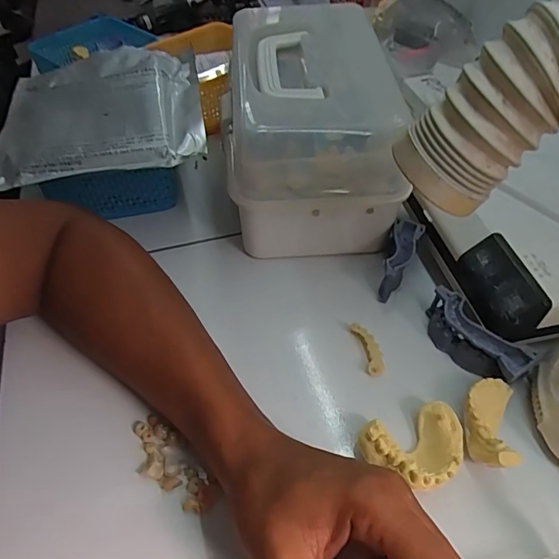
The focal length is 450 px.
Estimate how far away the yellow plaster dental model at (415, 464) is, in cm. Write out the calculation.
Opposite edges: (356, 445), (463, 445)
Actual size ≈ 7.3 cm
Apparent size = 463 − 356 = 107 px
Depth = focal length × actual size ÷ apparent size = 450 × 7.3 ÷ 107 = 30.7 cm
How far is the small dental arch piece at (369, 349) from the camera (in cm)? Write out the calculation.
Opposite edges: (356, 323), (378, 375)
Actual size ≈ 4.6 cm
Apparent size = √((378 − 356)² + (375 − 323)²) = 56 px
Depth = focal length × actual size ÷ apparent size = 450 × 4.6 ÷ 56 = 37.0 cm
